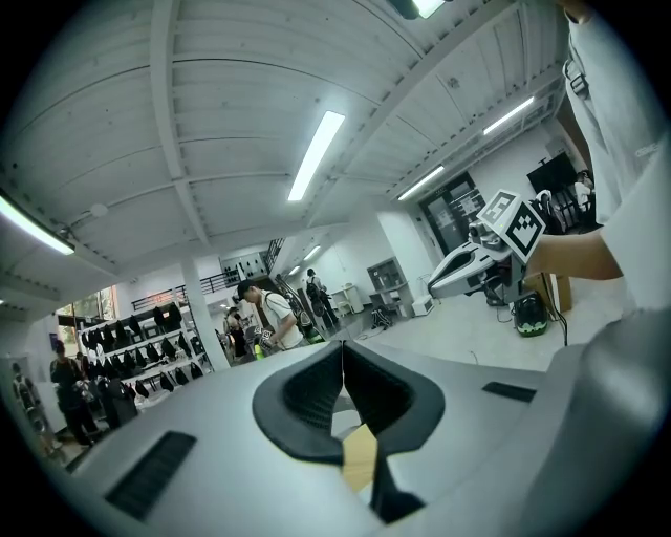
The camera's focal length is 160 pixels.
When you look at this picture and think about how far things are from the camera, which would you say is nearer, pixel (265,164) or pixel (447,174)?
Pixel (265,164)

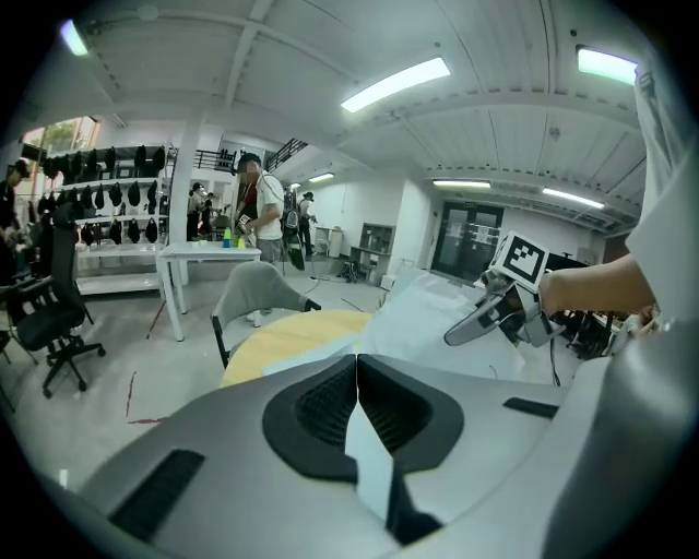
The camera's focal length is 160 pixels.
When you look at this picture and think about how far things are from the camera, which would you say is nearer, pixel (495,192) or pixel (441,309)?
Pixel (441,309)

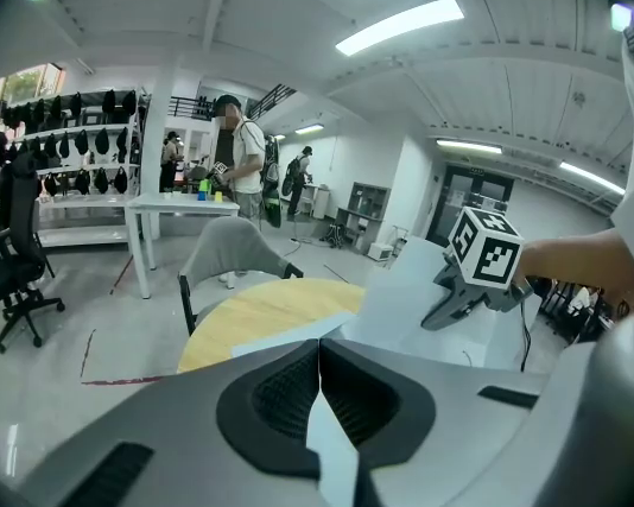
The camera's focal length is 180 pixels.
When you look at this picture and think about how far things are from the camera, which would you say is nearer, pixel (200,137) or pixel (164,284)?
Pixel (164,284)

